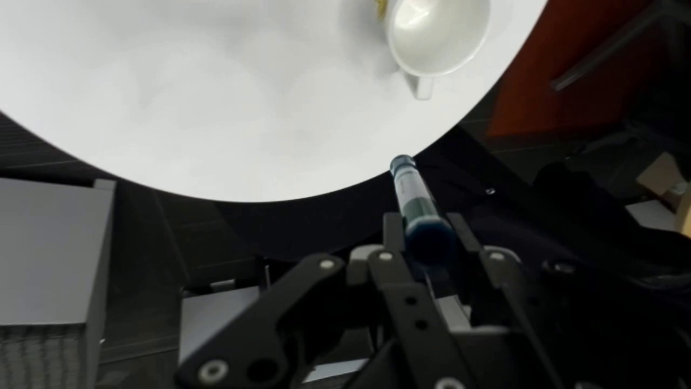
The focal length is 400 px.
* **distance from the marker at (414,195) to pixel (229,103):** 0.311 m
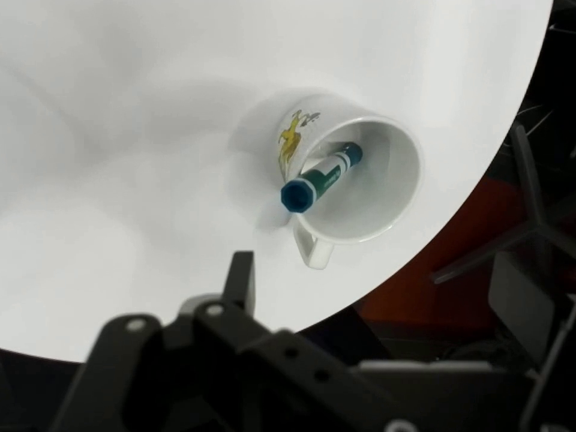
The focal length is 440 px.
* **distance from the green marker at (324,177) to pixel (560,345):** 0.199 m
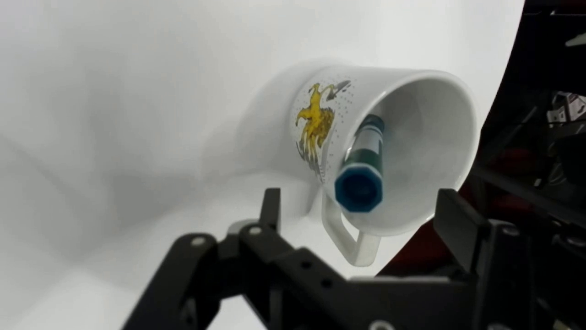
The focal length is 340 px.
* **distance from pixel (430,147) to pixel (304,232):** 0.130 m
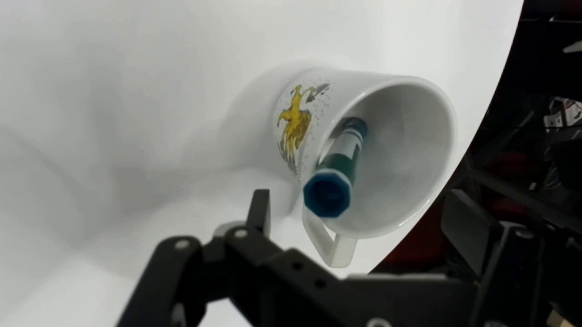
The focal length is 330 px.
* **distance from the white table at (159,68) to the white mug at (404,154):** 0.168 m
